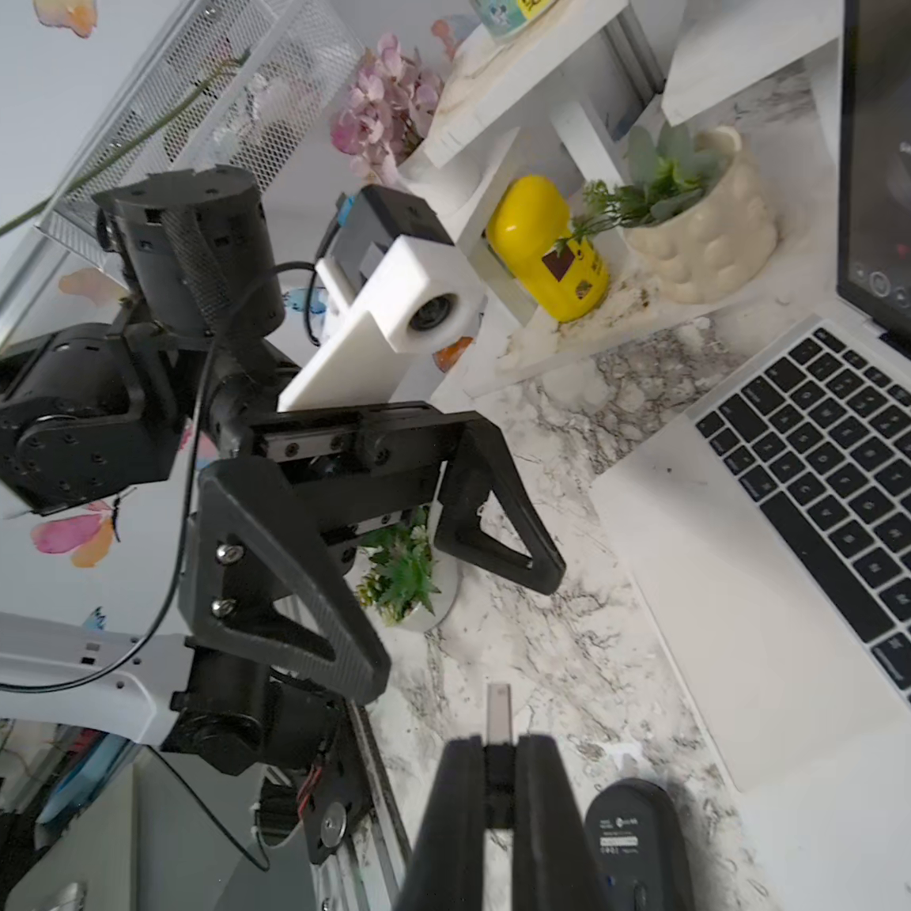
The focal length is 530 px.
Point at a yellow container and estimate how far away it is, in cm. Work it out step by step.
Position in the image: (563, 278)
Edge pixels: (506, 192), (589, 310)
Size in the image = √((589 − 506)² + (310 − 192)²) = 144 px
True size ≈ 12.5 cm
Depth = focal length × true size ÷ size in the image = 530 × 12.5 ÷ 144 = 46.0 cm
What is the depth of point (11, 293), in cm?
48.4
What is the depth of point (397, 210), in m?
0.16
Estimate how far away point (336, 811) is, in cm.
43.7
